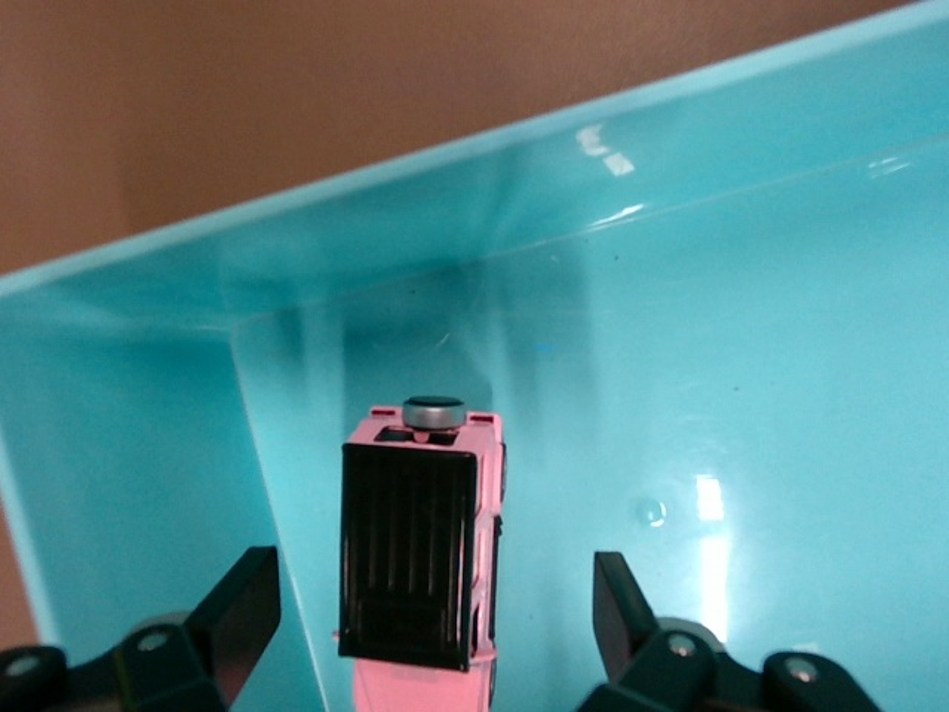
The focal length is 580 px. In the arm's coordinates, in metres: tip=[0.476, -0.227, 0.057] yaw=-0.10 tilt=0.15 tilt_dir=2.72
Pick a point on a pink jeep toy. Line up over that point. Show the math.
Pink jeep toy: at (423, 460)
Spot straight below the gripper: (444, 557)
Error right in the picture ~ -0.006 m
Error up in the picture ~ 0.030 m
Picture right, in the arm's axes = (cos(yaw), sin(yaw)) = (cos(-0.10), sin(-0.10)) = (0.995, -0.100)
Picture up, in the arm's axes = (-sin(yaw), cos(yaw)) = (0.100, 0.995)
Move = error right * picture right + error up * picture up = -0.006 * (0.995, -0.100) + 0.030 * (0.100, 0.995) = (-0.003, 0.030) m
New position = tip + move = (0.476, -0.227) + (-0.003, 0.030) = (0.473, -0.197) m
Length of the move = sqrt((-0.003)**2 + 0.030**2) = 0.030 m
Lined up to begin with (within 0.02 m)? 0.030 >= 0.02, so no
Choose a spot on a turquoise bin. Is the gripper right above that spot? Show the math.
Turquoise bin: at (684, 275)
Spot straight below the gripper: (444, 557)
Error right in the picture ~ 0.080 m
Error up in the picture ~ 0.086 m
Picture right, in the arm's axes = (cos(yaw), sin(yaw)) = (cos(-0.10), sin(-0.10)) = (0.995, -0.100)
Picture up, in the arm's axes = (-sin(yaw), cos(yaw)) = (0.100, 0.995)
Move = error right * picture right + error up * picture up = 0.080 * (0.995, -0.100) + 0.086 * (0.100, 0.995) = (0.088, 0.078) m
New position = tip + move = (0.476, -0.227) + (0.088, 0.078) = (0.564, -0.149) m
Length of the move = sqrt(0.088**2 + 0.078**2) = 0.118 m
Lined up (within 0.02 m)? 0.118 >= 0.02, so no
